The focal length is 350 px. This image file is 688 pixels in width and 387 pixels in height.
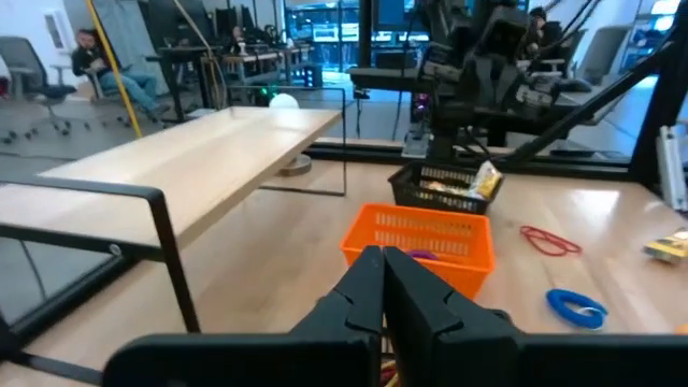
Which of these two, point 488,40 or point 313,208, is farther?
point 313,208

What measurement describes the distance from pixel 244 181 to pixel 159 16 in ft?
14.669

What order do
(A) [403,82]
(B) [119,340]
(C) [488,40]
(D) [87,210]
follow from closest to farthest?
1. (D) [87,210]
2. (B) [119,340]
3. (C) [488,40]
4. (A) [403,82]

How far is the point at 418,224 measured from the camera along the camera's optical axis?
1.446 feet

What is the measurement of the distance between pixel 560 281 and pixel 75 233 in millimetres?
461

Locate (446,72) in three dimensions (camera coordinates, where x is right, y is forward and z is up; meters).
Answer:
(0.136, 0.472, 0.169)

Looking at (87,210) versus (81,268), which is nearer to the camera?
(87,210)

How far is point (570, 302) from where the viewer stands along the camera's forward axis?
0.362 m

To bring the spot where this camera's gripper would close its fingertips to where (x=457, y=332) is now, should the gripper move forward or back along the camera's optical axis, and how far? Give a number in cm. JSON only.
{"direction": "back", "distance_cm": 5.3}

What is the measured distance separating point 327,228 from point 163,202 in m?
0.332

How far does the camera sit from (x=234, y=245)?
47.7 centimetres

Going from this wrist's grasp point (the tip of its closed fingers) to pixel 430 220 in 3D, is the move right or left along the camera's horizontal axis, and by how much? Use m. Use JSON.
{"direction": "right", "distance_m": 0.095}

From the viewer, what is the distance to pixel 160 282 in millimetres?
408

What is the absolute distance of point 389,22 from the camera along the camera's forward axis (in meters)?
1.133

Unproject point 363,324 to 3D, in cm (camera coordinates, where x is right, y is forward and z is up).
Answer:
(0.3, 6.1, -2.2)

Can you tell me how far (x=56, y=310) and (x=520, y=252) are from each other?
1.752 ft

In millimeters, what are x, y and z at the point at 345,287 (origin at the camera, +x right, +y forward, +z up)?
(0, 75, -20)

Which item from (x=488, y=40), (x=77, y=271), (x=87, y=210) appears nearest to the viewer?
(x=87, y=210)

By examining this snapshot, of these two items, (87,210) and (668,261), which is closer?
(87,210)

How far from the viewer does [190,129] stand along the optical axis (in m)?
0.462

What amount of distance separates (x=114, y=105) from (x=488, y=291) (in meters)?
4.848

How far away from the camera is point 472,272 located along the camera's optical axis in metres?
0.327

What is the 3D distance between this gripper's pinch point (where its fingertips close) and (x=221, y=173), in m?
0.237

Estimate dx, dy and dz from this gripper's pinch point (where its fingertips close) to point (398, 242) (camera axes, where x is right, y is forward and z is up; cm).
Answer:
(5.7, 34.3, -4.0)

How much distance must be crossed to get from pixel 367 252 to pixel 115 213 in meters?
0.219

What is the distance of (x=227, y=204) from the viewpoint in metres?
0.265

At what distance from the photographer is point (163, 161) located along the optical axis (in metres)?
0.342
